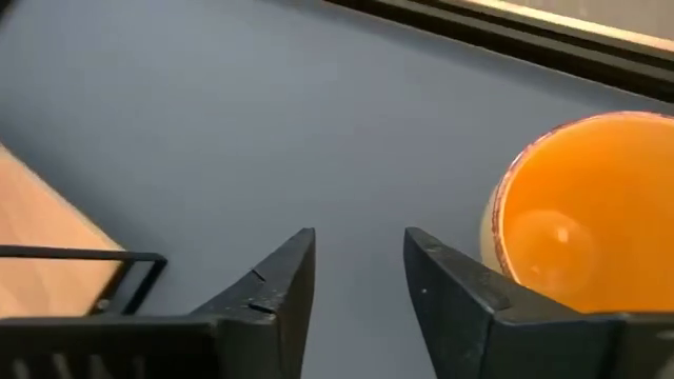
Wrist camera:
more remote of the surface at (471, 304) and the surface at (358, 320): The surface at (358, 320).
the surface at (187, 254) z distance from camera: 291mm.
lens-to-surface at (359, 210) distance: 263mm.
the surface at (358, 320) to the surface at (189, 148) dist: 222mm.
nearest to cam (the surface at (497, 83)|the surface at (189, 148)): The surface at (497, 83).
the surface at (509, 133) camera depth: 251mm.
